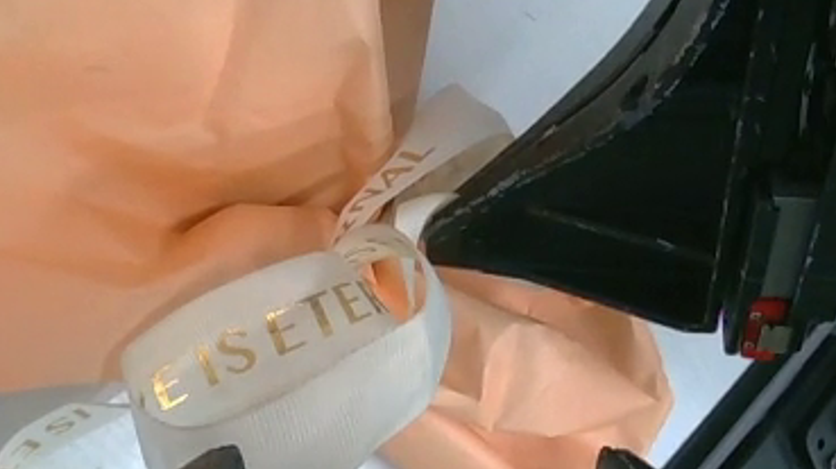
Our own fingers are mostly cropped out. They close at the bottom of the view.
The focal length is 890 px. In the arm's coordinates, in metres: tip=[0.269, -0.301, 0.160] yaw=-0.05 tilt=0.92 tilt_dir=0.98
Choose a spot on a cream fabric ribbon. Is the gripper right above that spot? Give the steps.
Cream fabric ribbon: pixel (293, 368)
Going straight down, the gripper lands at: (287, 418)
Offset right in the picture ≈ 0.002 m
Offset up in the picture ≈ 0.010 m
Picture right, in the arm's axes = (cos(yaw), sin(yaw)) = (cos(-0.05), sin(-0.05)) = (0.999, -0.050)
Picture up, in the arm's axes = (-sin(yaw), cos(yaw)) = (0.050, 0.999)
Move = offset right * picture right + offset up * picture up = 0.002 * (0.999, -0.050) + 0.010 * (0.050, 0.999) = (0.002, 0.010) m
Goal = tip + move = (0.269, -0.301) + (0.002, 0.010) = (0.271, -0.291) m
Distance to move = sqrt(0.002^2 + 0.010^2) = 0.010 m
Lined up (within 0.02 m)? 0.010 < 0.02, so yes
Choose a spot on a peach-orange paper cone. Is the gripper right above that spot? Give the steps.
Peach-orange paper cone: pixel (46, 69)
Going straight down, the gripper lands at: (287, 418)
Offset right in the picture ≈ -0.040 m
Offset up in the picture ≈ 0.073 m
Picture right, in the arm's axes = (cos(yaw), sin(yaw)) = (cos(-0.05), sin(-0.05)) = (0.999, -0.050)
Picture up, in the arm's axes = (-sin(yaw), cos(yaw)) = (0.050, 0.999)
Move = offset right * picture right + offset up * picture up = -0.040 * (0.999, -0.050) + 0.073 * (0.050, 0.999) = (-0.036, 0.075) m
Goal = tip + move = (0.269, -0.301) + (-0.036, 0.075) = (0.233, -0.226) m
Distance to move = sqrt((-0.036)^2 + 0.075^2) = 0.083 m
Lined up (within 0.02 m)? 0.083 >= 0.02, so no
